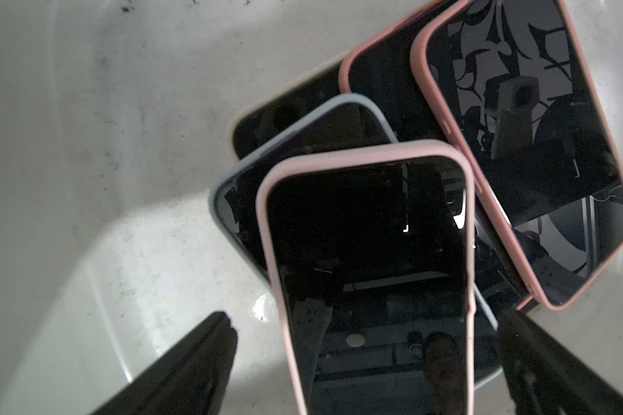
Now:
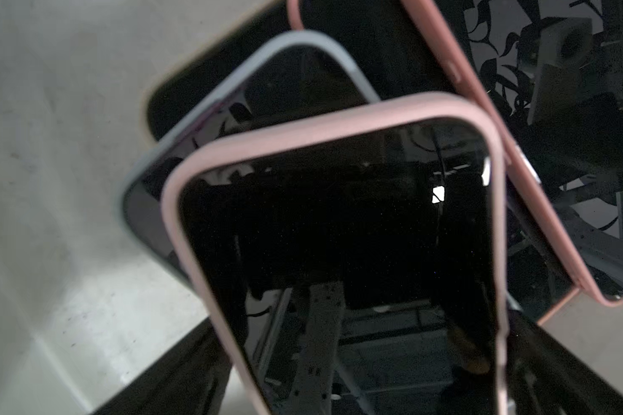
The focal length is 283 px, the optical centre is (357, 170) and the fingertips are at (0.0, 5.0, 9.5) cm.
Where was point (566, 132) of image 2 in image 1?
[520, 167]
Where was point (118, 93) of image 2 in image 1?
[193, 115]
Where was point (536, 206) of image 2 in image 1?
[499, 226]
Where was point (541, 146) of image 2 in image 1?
[502, 178]
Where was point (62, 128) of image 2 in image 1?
[146, 137]
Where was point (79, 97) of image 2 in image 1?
[164, 116]
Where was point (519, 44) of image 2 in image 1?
[485, 92]
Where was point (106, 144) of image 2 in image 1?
[176, 152]
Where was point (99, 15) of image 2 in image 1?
[190, 58]
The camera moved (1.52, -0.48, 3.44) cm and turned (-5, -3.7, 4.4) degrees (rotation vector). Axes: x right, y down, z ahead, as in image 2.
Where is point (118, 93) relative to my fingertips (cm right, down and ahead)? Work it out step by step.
In image 1: (193, 115)
Lens distortion: small
Without the rotation = (193, 115) rotated by (5, 3.7, -4.4) degrees = (209, 103)
Parallax in x = 209 − 118 = 91 px
Pixels from centre = 209 − 357 = -148 px
Depth = (focal length × move right − pixels from centre × move ahead) ÷ parallax = (283 × 1.52 − (-148) × 3.44) ÷ 91 = (430.16 − (-509.12)) ÷ 91 = 939.28 ÷ 91 = 10.3 cm
Right of the camera ≈ -8.8 cm
Down from the camera ≈ -2.6 cm
Offset = (right, down, depth) − fingertips = (-8.8, -2.6, 10.3) − (0.0, 5.0, 9.5) = (-8.8, -7.6, 0.8) cm
Is that point where the fingertips would close? no
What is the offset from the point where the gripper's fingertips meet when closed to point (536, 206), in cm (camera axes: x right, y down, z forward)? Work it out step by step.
In image 1: (499, 226)
Lens distortion: small, but non-square pixels can throw off triangulation
Depth ≈ 9.3 cm
Right of the camera = (x − centre x) × depth ÷ focal length = (536 − 357) × 9.3 ÷ 283 = 5.9 cm
Down from the camera = (y − centre y) × depth ÷ focal length = (206 − 170) × 9.3 ÷ 283 = 1.2 cm
Offset = (right, down, depth) − fingertips = (5.9, 1.2, 9.3) − (0.0, 5.0, 9.5) = (5.9, -3.8, -0.2) cm
Is that point where the fingertips would close? no
